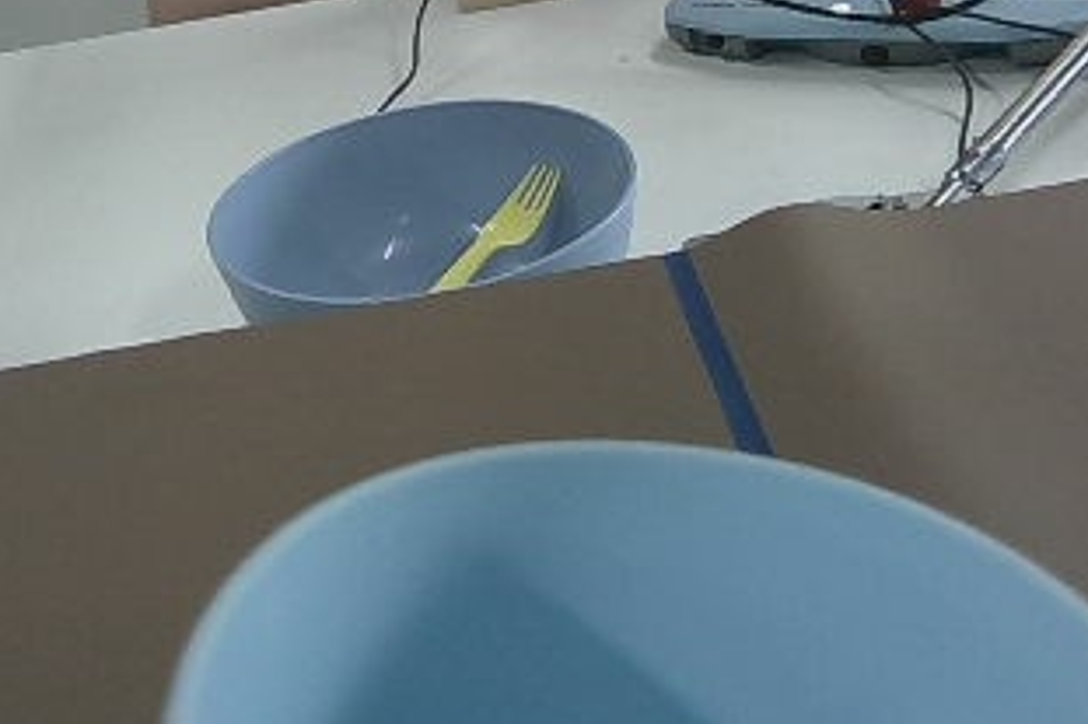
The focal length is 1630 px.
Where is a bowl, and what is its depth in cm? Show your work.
Position in the image: (362, 208)
Edges: (207, 237), (631, 164)
Size in the image = √((631 - 207)² + (237 - 164)²) = 430 px
Real size ≈ 19.5 cm
Distance = focal length · real size / size in the image = 1630 · 19.5 / 430 = 73.9 cm
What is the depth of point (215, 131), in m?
1.08
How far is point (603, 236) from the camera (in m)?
0.68
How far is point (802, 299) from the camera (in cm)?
59.0
